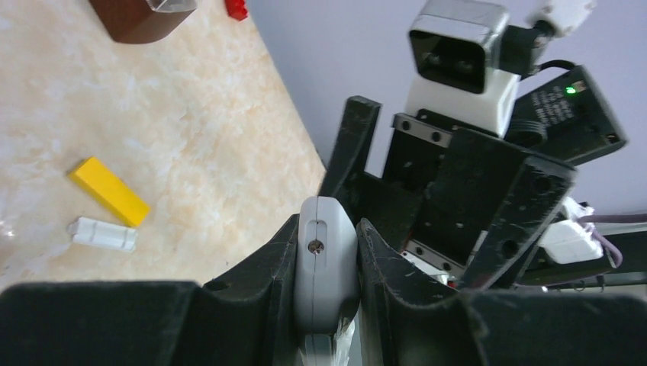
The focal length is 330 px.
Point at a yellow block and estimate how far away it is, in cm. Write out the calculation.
Location: (91, 175)
Edge pixels: (79, 165), (143, 218)
Size in the image = √((143 − 79)² + (218 − 165)²) = 83 px
Real size ≈ 7.5 cm
Distance from the camera = focal length × real size / size in the image = 330 × 7.5 / 83 = 29.8 cm
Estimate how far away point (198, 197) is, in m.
0.426
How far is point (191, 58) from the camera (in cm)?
46.6
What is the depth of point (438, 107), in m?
0.195
